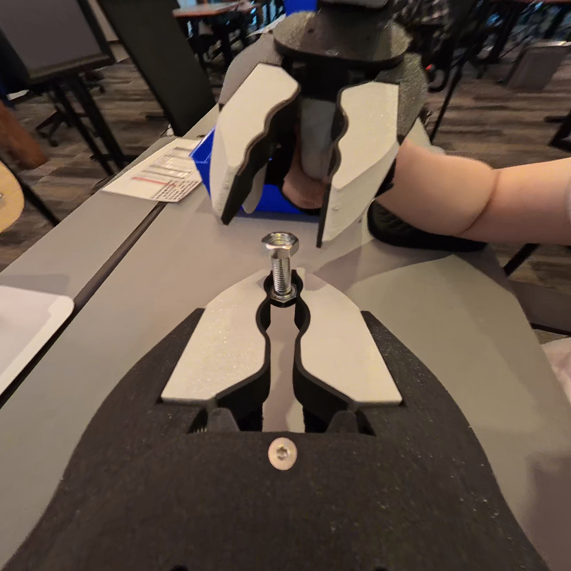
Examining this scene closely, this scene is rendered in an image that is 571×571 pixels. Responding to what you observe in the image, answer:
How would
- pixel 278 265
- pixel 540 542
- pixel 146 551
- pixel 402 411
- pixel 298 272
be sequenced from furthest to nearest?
pixel 540 542 → pixel 298 272 → pixel 278 265 → pixel 402 411 → pixel 146 551

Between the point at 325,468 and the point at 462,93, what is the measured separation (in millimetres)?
4333

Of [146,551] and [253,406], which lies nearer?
[146,551]

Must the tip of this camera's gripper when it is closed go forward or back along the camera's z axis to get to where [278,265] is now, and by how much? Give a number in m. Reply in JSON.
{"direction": "back", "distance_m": 0.044}

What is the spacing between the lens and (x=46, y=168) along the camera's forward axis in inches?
86.34

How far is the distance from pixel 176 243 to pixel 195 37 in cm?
454.5

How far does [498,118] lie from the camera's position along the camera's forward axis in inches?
95.99

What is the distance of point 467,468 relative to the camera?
51 millimetres

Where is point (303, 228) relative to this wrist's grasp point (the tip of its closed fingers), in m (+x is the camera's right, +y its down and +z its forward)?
(0.033, -0.092, 0.276)

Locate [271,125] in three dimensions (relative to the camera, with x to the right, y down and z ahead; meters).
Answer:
(-0.007, -0.074, 0.111)

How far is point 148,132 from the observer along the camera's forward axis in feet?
8.680

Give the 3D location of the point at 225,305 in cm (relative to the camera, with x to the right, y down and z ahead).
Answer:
(-2.4, 0.8, 9.7)

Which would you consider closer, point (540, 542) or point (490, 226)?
point (540, 542)

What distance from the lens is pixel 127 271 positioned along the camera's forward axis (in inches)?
14.55

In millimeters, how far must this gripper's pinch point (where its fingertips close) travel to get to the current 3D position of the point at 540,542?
284

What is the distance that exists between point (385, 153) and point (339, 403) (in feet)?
0.308

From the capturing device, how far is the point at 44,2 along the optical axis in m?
0.535

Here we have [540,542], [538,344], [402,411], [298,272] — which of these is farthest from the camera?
[538,344]

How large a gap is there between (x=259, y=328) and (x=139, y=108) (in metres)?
4.301

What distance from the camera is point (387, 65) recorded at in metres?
0.121

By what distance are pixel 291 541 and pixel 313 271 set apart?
1.077ft

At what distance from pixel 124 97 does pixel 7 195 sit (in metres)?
4.640

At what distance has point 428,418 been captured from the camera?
60 millimetres

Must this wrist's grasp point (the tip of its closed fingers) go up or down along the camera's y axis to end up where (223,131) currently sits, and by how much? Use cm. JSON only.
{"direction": "up", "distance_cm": 5.8}

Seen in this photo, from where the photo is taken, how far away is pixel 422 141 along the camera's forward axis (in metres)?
0.673

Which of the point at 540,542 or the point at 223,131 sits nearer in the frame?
the point at 223,131

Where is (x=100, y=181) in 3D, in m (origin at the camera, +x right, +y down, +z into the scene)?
(-1.397, -0.785, 1.814)
